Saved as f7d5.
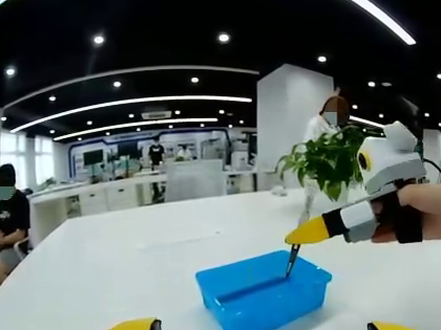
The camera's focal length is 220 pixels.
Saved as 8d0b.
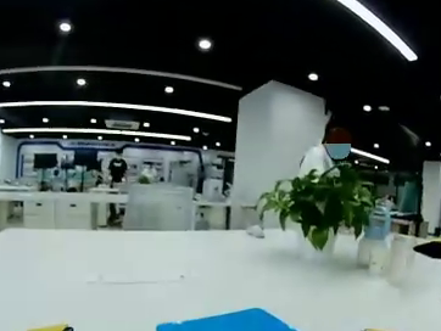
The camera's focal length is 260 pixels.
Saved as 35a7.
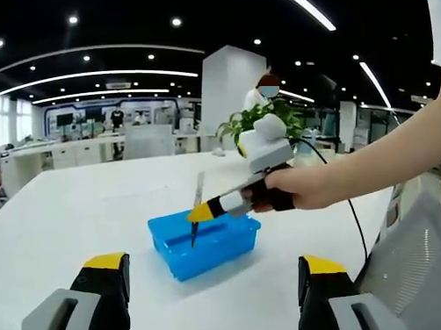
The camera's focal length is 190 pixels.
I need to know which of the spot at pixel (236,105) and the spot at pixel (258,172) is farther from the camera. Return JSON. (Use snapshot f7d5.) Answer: {"estimate": "spot at pixel (236,105)"}
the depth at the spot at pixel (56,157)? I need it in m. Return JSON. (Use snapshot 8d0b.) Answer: {"estimate_m": 4.25}
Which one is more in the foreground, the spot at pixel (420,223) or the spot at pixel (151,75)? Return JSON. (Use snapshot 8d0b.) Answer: {"estimate": "spot at pixel (420,223)"}
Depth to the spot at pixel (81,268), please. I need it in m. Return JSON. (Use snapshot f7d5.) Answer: {"estimate_m": 0.42}
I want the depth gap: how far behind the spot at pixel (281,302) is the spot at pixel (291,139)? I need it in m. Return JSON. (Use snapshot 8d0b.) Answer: {"estimate_m": 2.88}
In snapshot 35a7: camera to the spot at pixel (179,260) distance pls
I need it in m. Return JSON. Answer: {"estimate_m": 0.22}
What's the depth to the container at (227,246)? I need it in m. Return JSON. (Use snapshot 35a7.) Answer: {"estimate_m": 0.27}
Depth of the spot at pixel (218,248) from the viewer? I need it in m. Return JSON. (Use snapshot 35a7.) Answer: {"estimate_m": 0.25}
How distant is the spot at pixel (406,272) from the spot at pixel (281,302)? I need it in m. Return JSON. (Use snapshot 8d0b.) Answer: {"estimate_m": 0.39}
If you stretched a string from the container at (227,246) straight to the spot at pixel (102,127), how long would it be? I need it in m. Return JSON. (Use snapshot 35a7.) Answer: {"estimate_m": 5.19}
